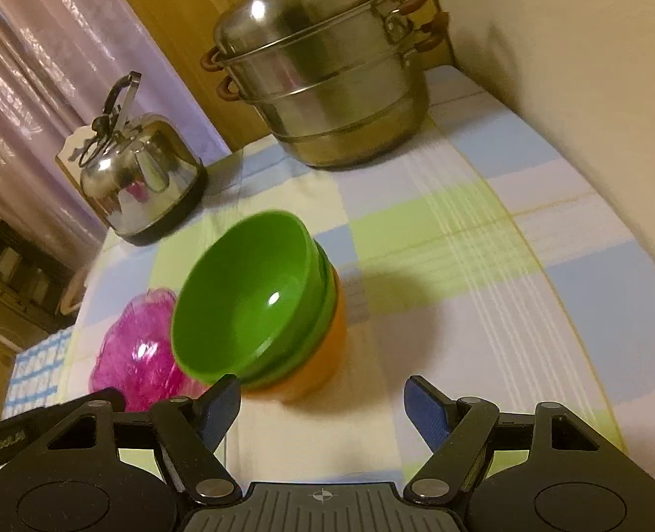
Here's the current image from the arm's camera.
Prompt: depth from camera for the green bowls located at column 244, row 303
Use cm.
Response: about 35 cm

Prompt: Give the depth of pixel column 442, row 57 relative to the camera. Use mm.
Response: about 632 mm

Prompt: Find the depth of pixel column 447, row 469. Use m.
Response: about 0.06 m

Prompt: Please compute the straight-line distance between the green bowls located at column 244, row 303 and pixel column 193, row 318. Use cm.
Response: about 5 cm

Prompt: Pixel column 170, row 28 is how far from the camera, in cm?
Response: about 53 cm

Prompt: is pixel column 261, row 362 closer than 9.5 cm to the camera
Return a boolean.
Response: false

